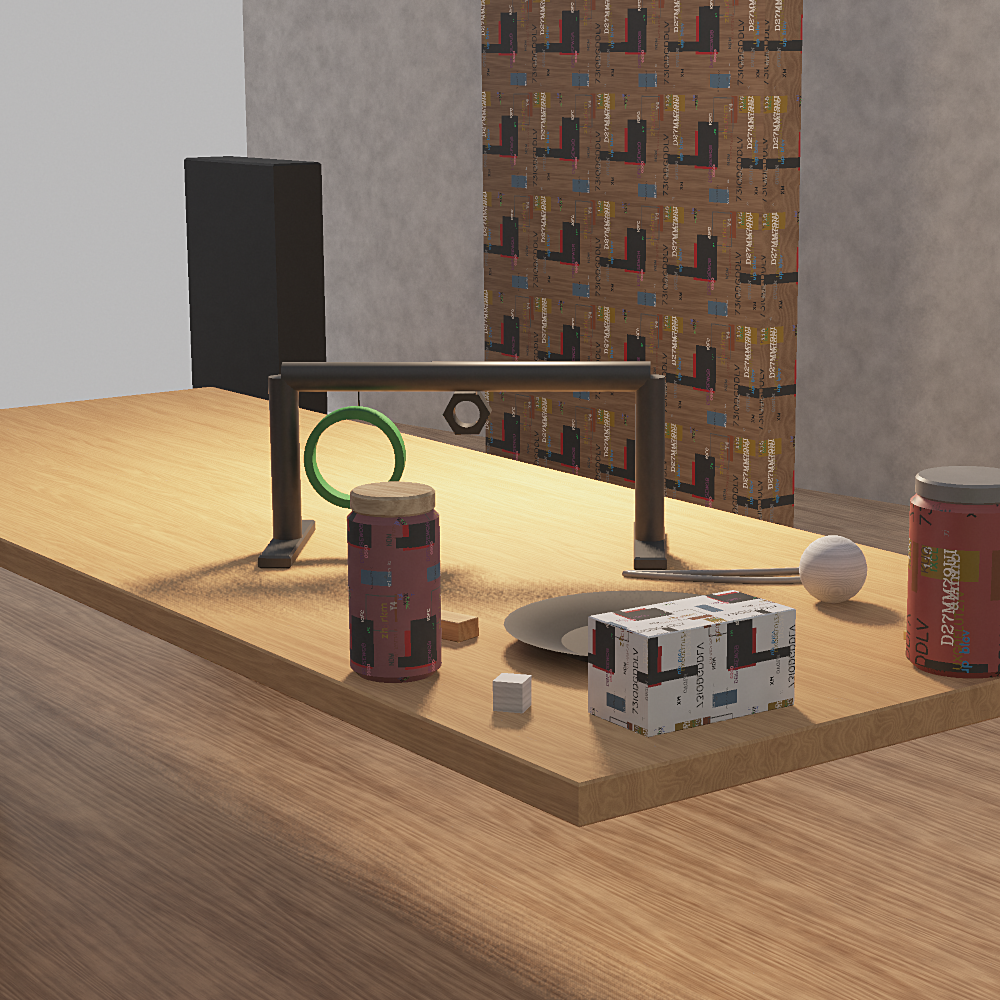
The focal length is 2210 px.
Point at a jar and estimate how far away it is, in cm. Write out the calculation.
Pixel: (394, 582)
Edges: (392, 482), (395, 682)
Apparent size = √((395 − 392)² + (682 − 482)²) = 200 px
True size ≈ 14.8 cm
Distance = focal length × true size ÷ apparent size = 2210 × 14.8 ÷ 200 = 163.5 cm
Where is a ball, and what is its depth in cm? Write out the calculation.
Pixel: (833, 569)
Edges: (799, 569), (866, 569)
Apparent size = 866 − 799 = 67 px
True size ≈ 5.5 cm
Distance = focal length × true size ÷ apparent size = 2210 × 5.5 ÷ 67 = 181.4 cm
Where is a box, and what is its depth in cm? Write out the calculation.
Pixel: (691, 662)
Edges: (588, 682), (794, 644)
Apparent size = √((794 − 588)² + (682 − 644)²) = 209 px
True size ≈ 14.9 cm
Distance = focal length × true size ÷ apparent size = 2210 × 14.9 ÷ 209 = 157.6 cm
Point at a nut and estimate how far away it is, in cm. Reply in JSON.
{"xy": [463, 427], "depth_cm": 204.4}
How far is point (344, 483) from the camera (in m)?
2.391
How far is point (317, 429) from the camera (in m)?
2.028
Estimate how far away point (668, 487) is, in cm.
405.8
